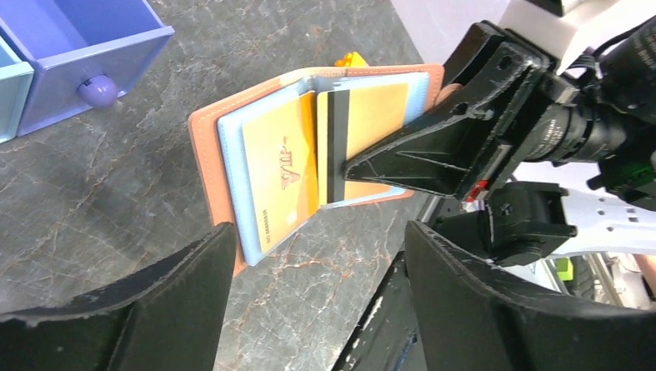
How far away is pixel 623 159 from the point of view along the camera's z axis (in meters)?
0.263

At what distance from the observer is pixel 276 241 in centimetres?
21.8

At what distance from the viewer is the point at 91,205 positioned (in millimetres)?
213

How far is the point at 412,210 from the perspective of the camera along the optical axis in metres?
0.469

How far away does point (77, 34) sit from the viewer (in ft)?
0.759

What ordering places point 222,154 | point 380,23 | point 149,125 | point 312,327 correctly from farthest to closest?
1. point 380,23
2. point 312,327
3. point 149,125
4. point 222,154

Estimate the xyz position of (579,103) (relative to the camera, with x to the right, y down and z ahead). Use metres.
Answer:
(0.162, -0.053, 0.231)

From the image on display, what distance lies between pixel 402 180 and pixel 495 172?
59 mm

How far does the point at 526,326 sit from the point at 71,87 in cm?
22.2

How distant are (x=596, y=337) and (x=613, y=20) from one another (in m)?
0.209

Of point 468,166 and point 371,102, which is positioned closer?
point 371,102

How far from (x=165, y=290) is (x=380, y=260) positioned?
0.329m

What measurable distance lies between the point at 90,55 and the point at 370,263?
0.301 meters

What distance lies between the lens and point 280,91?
0.609 ft

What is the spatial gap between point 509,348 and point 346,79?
0.514 feet

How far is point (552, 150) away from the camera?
24.2cm

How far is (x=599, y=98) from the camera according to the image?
0.770 ft

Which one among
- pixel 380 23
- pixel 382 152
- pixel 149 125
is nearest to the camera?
pixel 382 152

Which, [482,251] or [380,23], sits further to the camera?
[380,23]

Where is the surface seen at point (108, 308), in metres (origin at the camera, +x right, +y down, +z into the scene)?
(-0.042, 0.023, 0.067)

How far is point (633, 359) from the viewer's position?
0.045 meters

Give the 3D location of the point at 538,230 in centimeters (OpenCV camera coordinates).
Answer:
(21.9, 4.7, 37.5)

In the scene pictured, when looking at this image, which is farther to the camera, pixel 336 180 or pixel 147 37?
pixel 336 180
